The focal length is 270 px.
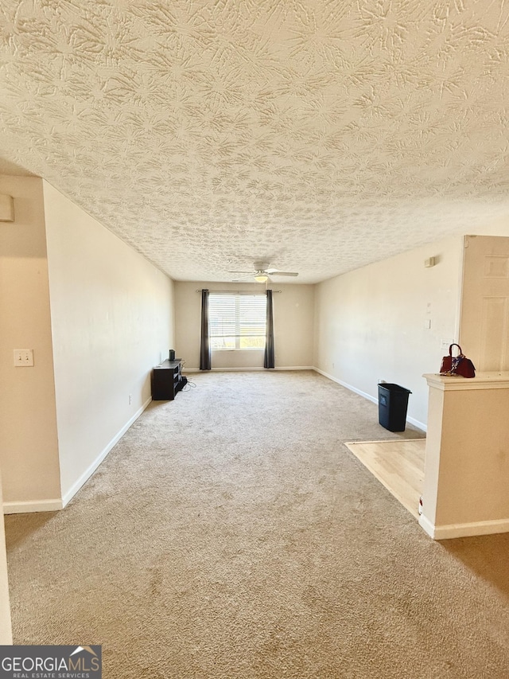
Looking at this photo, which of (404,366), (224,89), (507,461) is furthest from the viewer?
(404,366)

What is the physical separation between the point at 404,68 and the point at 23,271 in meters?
2.41

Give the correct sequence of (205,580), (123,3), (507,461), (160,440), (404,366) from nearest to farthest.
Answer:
1. (123,3)
2. (205,580)
3. (507,461)
4. (160,440)
5. (404,366)

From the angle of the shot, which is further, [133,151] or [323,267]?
[323,267]

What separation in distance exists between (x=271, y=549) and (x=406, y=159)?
2.51 metres

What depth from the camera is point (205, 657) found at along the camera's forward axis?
3.71ft

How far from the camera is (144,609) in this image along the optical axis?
1321mm

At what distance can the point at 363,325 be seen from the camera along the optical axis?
199 inches

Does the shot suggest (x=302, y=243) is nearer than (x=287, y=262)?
Yes

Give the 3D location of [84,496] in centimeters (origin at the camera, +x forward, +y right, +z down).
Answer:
(219, -138, 127)

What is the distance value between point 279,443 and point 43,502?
2.16m

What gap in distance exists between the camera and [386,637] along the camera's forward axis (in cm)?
121

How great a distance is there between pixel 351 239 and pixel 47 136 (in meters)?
2.97

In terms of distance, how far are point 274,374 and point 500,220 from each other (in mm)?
5027

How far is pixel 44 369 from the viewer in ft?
6.43

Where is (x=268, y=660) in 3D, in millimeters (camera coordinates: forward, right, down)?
(1124, 58, 1336)

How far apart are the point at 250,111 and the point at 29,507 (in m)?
2.93

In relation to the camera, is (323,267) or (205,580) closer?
(205,580)

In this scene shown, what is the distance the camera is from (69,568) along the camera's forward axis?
1550 millimetres

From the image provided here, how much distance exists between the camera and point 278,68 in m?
1.02

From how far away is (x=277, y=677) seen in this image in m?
1.07

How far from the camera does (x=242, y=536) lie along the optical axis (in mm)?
1786

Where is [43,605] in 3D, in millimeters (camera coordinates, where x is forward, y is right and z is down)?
(1341, -1050, 1321)
